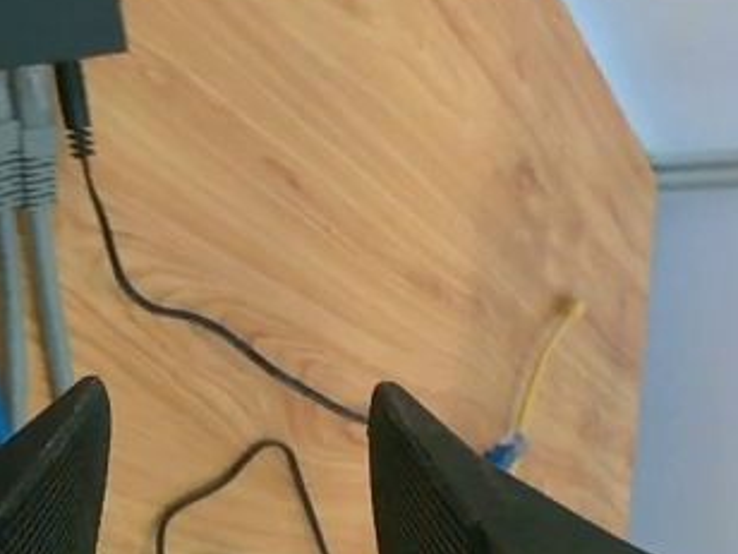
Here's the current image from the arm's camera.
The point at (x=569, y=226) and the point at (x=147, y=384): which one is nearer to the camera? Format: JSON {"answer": "point at (x=147, y=384)"}
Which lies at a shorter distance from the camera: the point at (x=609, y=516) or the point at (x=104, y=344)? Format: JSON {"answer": "point at (x=104, y=344)"}
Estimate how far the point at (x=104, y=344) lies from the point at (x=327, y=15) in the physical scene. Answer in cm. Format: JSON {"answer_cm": 18.7}
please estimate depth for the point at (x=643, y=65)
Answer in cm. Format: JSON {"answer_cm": 79.7}
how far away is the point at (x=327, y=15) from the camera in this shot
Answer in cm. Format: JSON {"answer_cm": 39.5}
